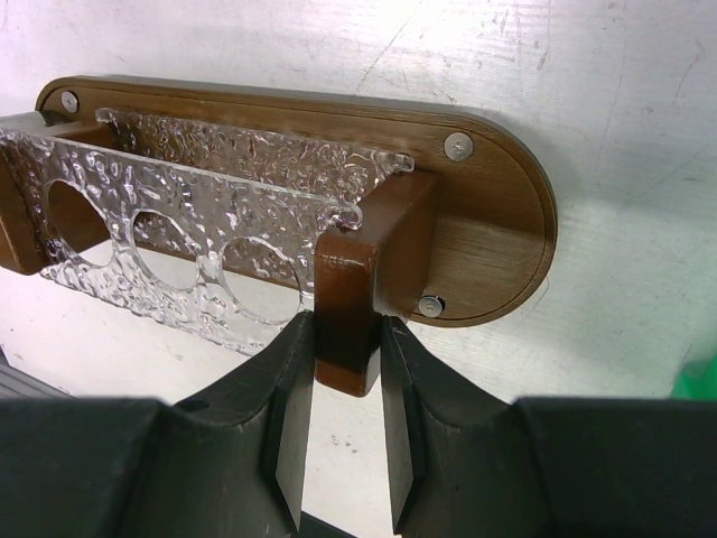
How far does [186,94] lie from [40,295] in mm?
321

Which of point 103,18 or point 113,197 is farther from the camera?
point 103,18

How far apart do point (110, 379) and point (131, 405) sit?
0.48 metres

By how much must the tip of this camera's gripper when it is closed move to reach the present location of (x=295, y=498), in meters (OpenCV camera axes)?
(-0.010, 0.031, -0.054)

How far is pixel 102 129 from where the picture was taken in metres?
0.23

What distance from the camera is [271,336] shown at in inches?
6.62

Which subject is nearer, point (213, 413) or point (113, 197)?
point (213, 413)

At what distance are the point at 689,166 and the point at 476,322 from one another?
0.10 meters

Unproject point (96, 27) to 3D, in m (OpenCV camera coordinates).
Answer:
(-0.149, -0.138, 0.250)

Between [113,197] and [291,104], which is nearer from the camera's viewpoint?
[113,197]

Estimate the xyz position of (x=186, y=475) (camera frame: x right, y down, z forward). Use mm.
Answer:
(-17, 21, 43)

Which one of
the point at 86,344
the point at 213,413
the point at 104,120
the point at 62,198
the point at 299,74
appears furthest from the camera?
the point at 86,344

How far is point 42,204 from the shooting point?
0.19m

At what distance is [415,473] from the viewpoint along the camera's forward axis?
0.217ft

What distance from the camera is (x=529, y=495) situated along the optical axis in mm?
33

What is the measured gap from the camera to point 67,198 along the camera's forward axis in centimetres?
19.4

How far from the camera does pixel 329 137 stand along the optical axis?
0.19m

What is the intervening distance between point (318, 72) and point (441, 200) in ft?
0.29

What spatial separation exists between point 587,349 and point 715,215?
8.2cm

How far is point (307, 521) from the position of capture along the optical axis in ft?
1.35

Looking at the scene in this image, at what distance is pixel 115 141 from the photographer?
23.8cm

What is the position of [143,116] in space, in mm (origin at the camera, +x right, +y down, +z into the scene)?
(-110, -78, 226)

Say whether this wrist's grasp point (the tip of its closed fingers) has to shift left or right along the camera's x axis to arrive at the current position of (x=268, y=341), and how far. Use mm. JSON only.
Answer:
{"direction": "left", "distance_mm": 31}

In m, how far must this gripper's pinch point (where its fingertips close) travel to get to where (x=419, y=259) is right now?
0.04

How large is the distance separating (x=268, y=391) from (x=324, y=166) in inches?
5.25

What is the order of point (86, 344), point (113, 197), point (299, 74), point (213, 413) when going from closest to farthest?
1. point (213, 413)
2. point (113, 197)
3. point (299, 74)
4. point (86, 344)

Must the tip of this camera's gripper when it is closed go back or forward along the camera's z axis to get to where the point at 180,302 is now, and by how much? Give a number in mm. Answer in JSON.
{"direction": "forward", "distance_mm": 32}
